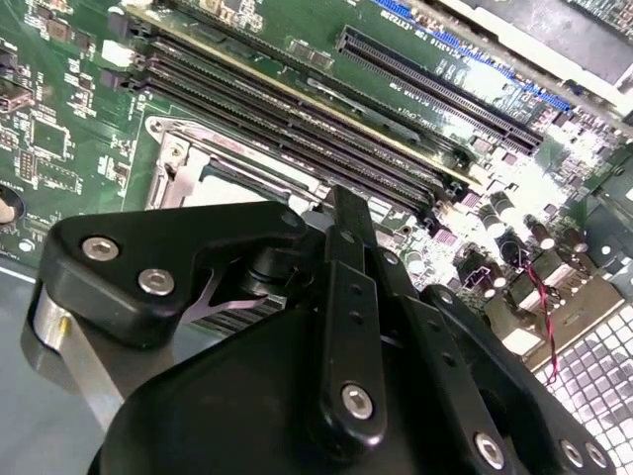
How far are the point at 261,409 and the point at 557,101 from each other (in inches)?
6.01

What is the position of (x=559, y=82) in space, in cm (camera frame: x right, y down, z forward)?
(5.6, -3.5, 8.8)

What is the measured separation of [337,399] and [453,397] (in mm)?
26

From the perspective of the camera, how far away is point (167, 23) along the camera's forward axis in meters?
0.128

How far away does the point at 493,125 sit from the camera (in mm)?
157

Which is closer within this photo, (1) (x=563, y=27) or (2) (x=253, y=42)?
(1) (x=563, y=27)

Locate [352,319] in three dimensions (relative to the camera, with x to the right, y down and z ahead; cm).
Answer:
(0.8, 1.8, 8.5)

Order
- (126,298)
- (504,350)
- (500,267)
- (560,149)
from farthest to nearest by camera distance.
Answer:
(500,267), (560,149), (504,350), (126,298)

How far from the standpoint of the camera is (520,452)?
8.5 centimetres

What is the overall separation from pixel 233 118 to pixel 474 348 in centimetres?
12.6

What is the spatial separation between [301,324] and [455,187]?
10.8cm

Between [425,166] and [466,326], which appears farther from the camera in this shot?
[425,166]

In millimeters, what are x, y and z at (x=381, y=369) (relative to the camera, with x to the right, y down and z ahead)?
(12, 25, 73)

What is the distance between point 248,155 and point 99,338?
0.397 ft

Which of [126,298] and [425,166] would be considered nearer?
[126,298]

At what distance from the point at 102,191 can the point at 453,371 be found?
0.608 ft

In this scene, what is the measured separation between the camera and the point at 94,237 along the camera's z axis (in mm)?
75

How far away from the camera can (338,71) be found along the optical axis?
6.15 inches

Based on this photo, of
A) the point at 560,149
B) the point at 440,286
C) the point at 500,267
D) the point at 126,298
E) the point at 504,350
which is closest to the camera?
the point at 126,298

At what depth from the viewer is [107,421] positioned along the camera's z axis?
6.8cm

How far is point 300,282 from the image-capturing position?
0.113 meters

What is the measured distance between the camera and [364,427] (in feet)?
0.199

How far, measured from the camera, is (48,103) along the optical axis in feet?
0.567
